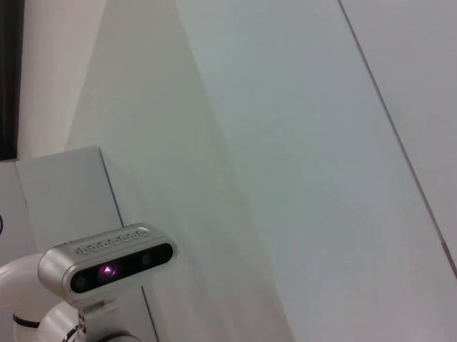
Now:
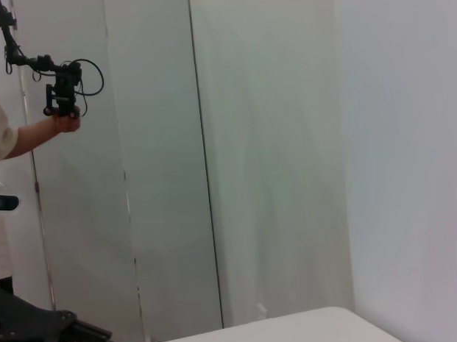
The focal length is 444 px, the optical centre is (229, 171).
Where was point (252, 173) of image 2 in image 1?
[195, 302]
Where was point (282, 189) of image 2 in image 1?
[226, 308]
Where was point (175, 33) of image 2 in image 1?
[96, 190]
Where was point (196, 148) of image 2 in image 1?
[136, 294]
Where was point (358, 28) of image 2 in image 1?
[247, 152]
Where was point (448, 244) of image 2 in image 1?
[368, 309]
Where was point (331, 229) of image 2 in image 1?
[279, 334]
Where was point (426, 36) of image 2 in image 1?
[295, 148]
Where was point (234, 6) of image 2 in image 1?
[145, 157]
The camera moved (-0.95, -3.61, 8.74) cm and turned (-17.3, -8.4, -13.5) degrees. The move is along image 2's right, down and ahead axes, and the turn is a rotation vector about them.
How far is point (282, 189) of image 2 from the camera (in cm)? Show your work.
Same point in image 1: (226, 308)
Lens distortion: small
Without the rotation = (226, 308) rotated by (17.3, 8.4, 13.5) degrees = (275, 174)
Parallax in y = 174 − 189 = -15 px
Pixels from centre = 174 − 171 = 3 px
Depth = (focal length × move down − pixels from centre × move ahead) / parallax = (444 × (-3.61) − 3 × 8.74) / (-15) = (-1602.84 − 26.22) / (-15) = -1629.06 / (-15) = 108.6 cm
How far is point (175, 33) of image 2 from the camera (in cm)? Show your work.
Same point in image 1: (96, 190)
Lens distortion: small
Without the rotation = (96, 190) rotated by (17.3, 8.4, 13.5) degrees = (175, 31)
Parallax in y = 31 − 33 = -2 px, too small to triangulate
Estimated depth ≈ 158.7 cm
